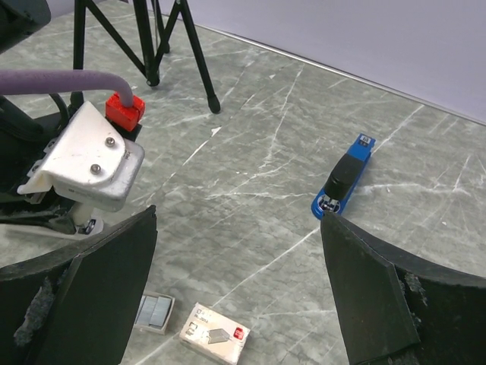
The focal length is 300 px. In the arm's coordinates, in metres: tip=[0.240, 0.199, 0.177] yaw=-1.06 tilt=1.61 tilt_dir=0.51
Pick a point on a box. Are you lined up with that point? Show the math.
Box: at (208, 332)
Spot straight below the gripper: (233, 318)
Error right in the image ~ -0.021 m
Error up in the image ~ -0.013 m
Image right, in the arm's axes = (cos(yaw), sin(yaw)) = (cos(-1.06), sin(-1.06)) = (0.489, -0.872)
Image up, in the arm's axes = (-sin(yaw), cos(yaw)) = (0.872, 0.489)
Move = error right * image right + error up * image up = -0.021 * (0.489, -0.872) + (-0.013) * (0.872, 0.489) = (-0.022, 0.012) m
Target = tip + move = (0.240, 0.199) + (-0.022, 0.012) = (0.218, 0.211) m
Distance to move = sqrt((-0.022)**2 + 0.012**2) = 0.025 m
Lined up (within 0.02 m)? 0.025 >= 0.02, so no
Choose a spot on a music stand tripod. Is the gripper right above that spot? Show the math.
Music stand tripod: at (149, 68)
Spot straight below the gripper: (233, 318)
Error right in the image ~ -0.152 m
Error up in the image ~ 0.366 m
Image right, in the arm's axes = (cos(yaw), sin(yaw)) = (cos(-1.06), sin(-1.06)) = (0.489, -0.872)
Image up, in the arm's axes = (-sin(yaw), cos(yaw)) = (0.872, 0.489)
Move = error right * image right + error up * image up = -0.152 * (0.489, -0.872) + 0.366 * (0.872, 0.489) = (0.245, 0.312) m
Target = tip + move = (0.240, 0.199) + (0.245, 0.312) = (0.485, 0.511) m
Distance to move = sqrt(0.245**2 + 0.312**2) = 0.397 m
Lined up (within 0.02 m)? 0.397 >= 0.02, so no
